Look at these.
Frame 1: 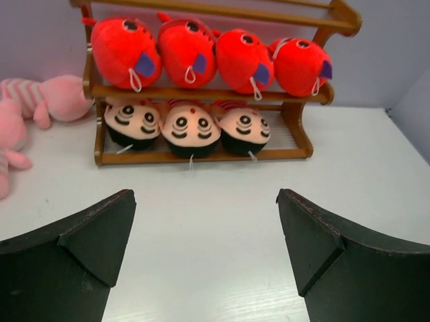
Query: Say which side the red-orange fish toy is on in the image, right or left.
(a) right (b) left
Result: a
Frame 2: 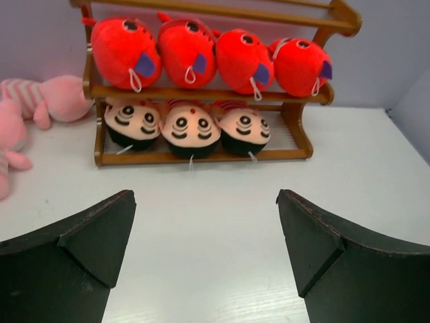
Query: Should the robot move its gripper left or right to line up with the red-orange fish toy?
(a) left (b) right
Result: b
